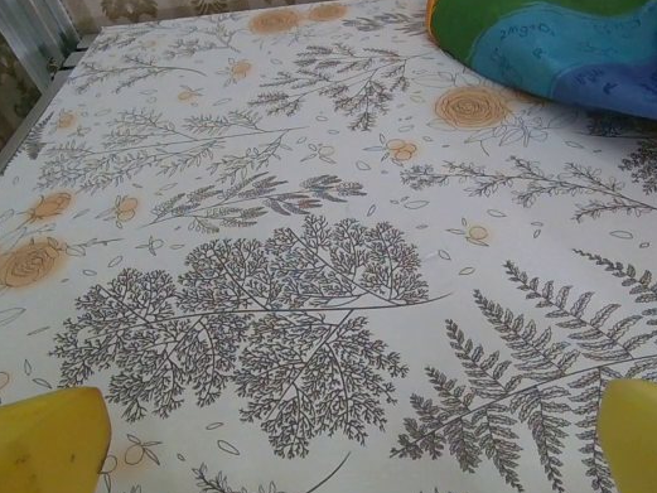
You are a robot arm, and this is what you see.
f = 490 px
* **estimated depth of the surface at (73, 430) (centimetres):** 8.7
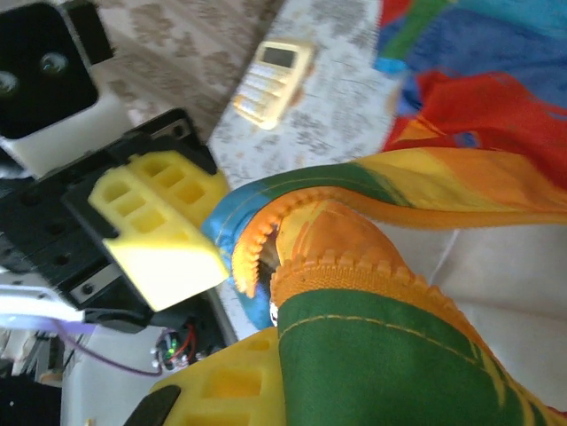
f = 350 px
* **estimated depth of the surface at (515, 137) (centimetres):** 23.4
